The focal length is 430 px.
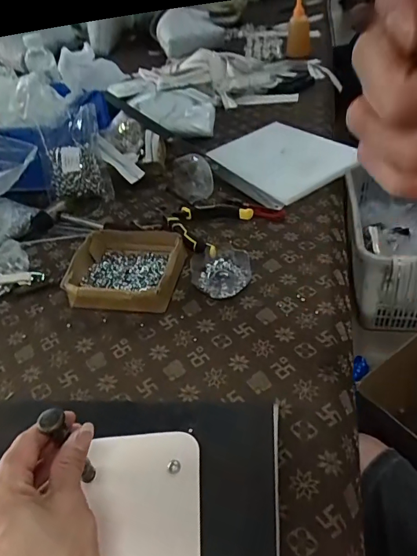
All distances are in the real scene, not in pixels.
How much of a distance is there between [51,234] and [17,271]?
0.101 metres

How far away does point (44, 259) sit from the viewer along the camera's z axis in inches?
25.14

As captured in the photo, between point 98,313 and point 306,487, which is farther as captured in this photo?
point 98,313

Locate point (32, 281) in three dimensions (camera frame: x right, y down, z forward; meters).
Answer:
(-0.243, 0.004, 0.596)

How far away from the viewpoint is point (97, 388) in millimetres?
462

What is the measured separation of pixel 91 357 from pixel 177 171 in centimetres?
39.4

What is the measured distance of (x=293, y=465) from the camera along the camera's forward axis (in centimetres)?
37.8

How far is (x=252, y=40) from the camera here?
121.8 centimetres

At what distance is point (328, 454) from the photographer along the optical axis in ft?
1.251

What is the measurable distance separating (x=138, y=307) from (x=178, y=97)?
57.7cm

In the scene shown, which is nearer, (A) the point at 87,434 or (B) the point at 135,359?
(A) the point at 87,434

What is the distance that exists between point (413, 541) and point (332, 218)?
0.414m

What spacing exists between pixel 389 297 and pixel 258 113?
69.4 cm

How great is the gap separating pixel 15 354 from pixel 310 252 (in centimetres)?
39.5

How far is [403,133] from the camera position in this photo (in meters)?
0.170

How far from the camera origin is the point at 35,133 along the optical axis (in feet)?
2.338

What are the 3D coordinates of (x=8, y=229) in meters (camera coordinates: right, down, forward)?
(-0.302, -0.074, 0.649)

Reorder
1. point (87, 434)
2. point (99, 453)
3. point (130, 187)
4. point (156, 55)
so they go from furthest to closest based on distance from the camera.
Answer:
1. point (156, 55)
2. point (130, 187)
3. point (99, 453)
4. point (87, 434)

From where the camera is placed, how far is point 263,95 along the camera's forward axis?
979 millimetres

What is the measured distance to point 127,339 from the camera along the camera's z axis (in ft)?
1.667

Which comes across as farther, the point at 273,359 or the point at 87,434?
the point at 273,359

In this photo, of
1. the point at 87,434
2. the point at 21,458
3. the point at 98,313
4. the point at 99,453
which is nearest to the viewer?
the point at 21,458

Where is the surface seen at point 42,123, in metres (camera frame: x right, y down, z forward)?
(-0.268, -0.249, 0.696)
